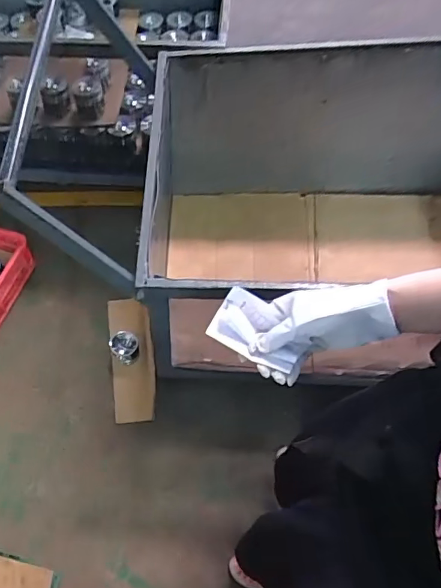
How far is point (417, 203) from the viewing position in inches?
64.25

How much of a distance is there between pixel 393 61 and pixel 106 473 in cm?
129.9

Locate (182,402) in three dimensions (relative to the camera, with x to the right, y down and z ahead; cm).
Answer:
(-13.3, 35.7, 141.4)

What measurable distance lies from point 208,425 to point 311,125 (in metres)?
0.900

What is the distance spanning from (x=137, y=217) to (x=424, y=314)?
165.8 cm

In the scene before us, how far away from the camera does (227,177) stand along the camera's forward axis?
1.598 metres

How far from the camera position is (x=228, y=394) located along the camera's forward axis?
143.4cm

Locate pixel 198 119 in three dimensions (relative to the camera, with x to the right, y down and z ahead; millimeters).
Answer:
(-92, -466, 1408)

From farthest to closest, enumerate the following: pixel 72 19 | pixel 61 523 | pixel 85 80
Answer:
pixel 72 19, pixel 85 80, pixel 61 523

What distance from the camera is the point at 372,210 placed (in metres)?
1.611

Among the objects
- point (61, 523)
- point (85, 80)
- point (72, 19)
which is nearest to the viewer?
point (61, 523)

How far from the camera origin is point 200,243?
1.521 meters

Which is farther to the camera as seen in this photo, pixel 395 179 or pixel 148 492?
pixel 395 179

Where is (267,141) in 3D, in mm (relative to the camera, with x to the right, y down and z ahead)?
(103, -413, 1485)

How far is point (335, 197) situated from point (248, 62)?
51.5 cm

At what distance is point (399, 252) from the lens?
1565mm

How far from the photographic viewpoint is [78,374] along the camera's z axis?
1.508 metres

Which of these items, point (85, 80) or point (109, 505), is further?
point (85, 80)

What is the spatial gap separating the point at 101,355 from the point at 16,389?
32.6 centimetres

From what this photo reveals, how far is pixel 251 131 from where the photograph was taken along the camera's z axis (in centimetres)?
146.0

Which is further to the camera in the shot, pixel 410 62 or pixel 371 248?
pixel 371 248

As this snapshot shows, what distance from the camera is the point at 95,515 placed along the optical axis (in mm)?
1252

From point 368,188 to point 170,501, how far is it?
1142mm
